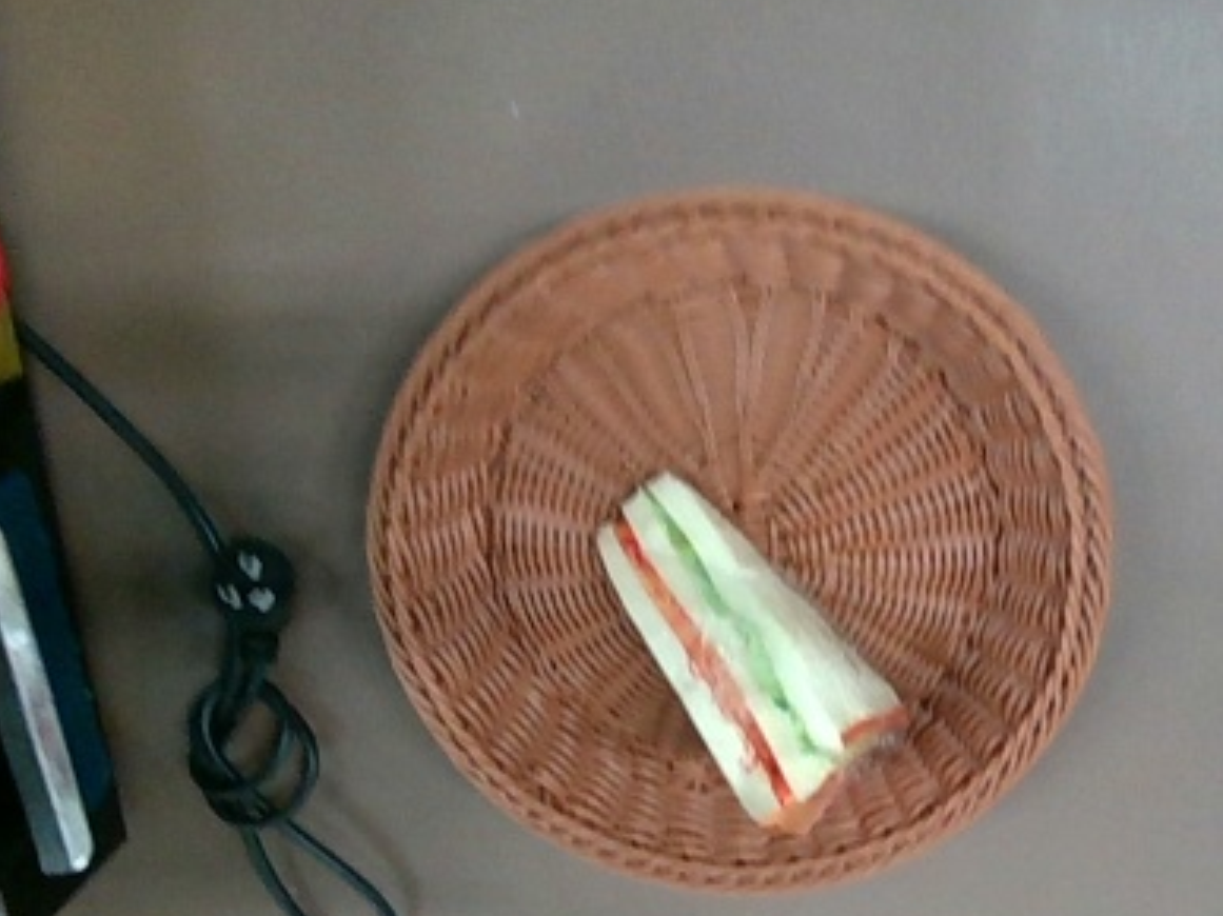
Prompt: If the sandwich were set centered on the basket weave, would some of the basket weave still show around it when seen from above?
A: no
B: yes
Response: B

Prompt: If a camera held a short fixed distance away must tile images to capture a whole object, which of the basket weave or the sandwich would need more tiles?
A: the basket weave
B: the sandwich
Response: A

